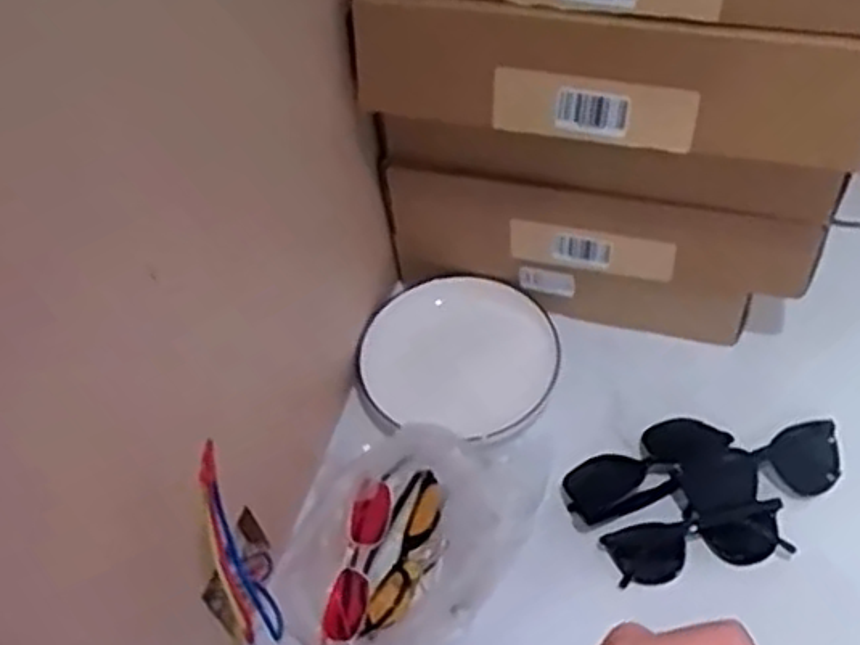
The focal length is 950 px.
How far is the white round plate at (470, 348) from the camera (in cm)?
85.9
